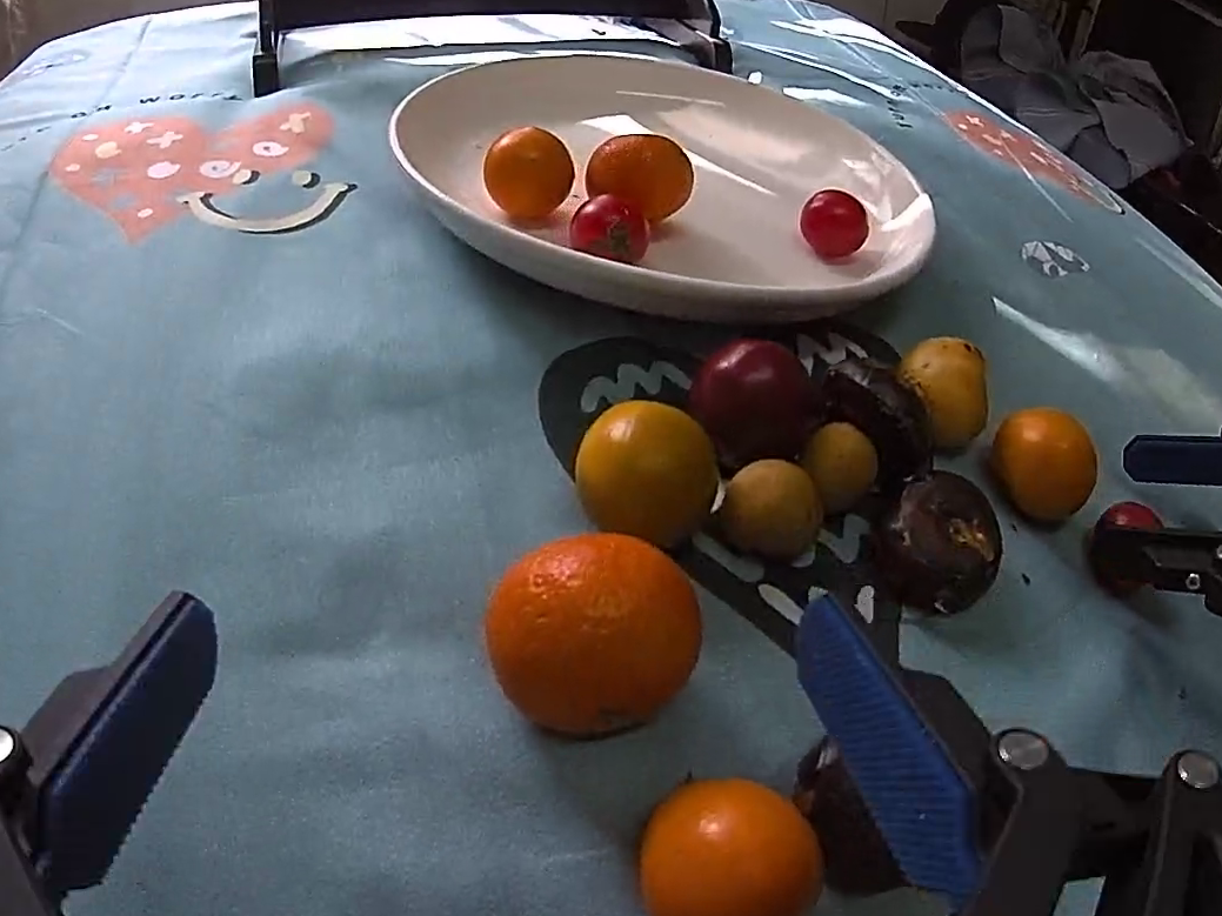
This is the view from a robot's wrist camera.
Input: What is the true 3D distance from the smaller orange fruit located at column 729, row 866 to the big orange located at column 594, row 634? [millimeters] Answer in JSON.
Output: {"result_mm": 52}
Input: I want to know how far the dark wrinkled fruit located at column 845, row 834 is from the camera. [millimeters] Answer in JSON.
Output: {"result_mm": 116}
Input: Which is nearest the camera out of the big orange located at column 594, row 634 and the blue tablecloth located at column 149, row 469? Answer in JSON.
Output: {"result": "big orange"}
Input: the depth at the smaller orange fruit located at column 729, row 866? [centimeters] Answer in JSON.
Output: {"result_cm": 10.3}
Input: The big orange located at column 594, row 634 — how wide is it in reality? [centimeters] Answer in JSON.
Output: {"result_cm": 4.4}
